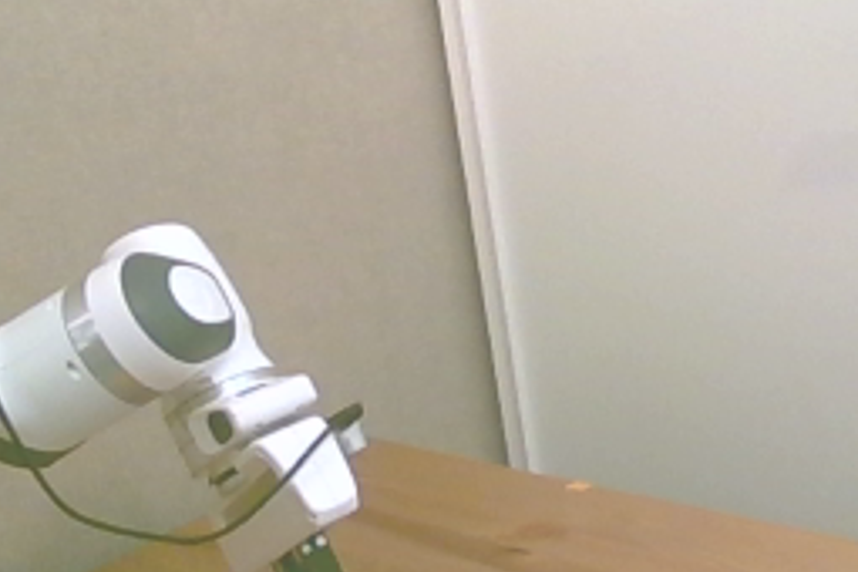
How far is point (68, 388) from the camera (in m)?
0.858
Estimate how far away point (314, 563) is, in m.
0.926
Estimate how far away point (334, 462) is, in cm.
89.1
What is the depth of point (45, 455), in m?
0.890
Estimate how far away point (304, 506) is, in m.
0.876
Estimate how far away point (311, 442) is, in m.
0.891
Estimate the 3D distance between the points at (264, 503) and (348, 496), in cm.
8.3
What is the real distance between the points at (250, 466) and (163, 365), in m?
0.104
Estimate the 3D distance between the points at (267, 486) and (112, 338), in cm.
15.4
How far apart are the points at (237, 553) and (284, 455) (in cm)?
16.9
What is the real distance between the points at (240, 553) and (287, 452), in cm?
16.3
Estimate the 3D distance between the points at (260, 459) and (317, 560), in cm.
8.4
